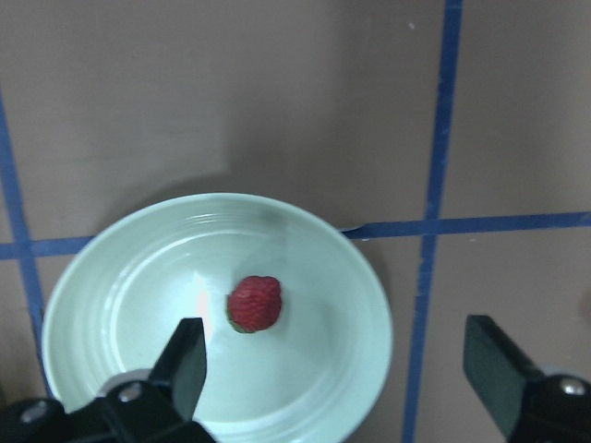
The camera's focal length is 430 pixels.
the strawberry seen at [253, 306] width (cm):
3.0
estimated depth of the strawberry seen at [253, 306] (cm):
23.7
